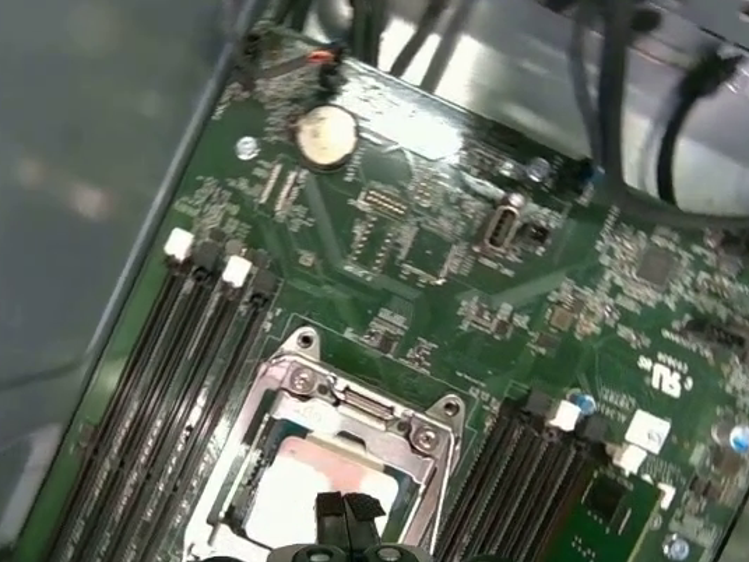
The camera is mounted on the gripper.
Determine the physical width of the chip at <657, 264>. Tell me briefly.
About 12 mm.
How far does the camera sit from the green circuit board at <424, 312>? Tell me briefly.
193 mm from the camera.
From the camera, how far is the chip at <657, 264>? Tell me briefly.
Looks like 191 mm.
